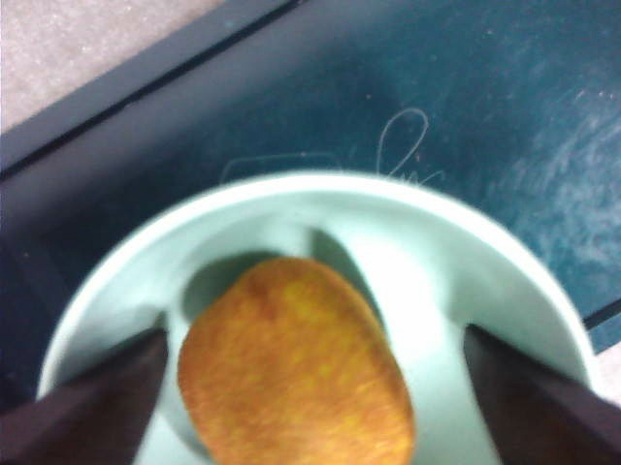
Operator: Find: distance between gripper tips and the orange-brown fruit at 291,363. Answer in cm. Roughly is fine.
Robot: 2
